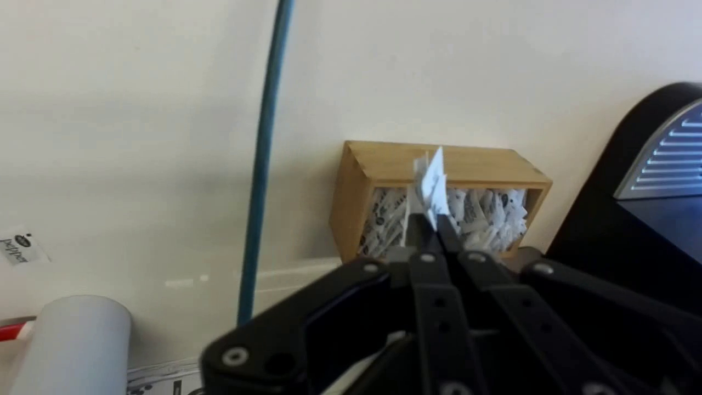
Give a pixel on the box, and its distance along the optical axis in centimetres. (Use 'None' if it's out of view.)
<454, 160>, 35 cm
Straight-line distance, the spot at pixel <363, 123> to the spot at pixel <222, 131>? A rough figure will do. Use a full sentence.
distance from the spot at pixel <363, 123> to the spot at pixel <222, 131> is roughly 11 cm
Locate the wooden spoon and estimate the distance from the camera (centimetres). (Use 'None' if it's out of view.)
None
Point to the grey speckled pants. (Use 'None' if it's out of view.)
None
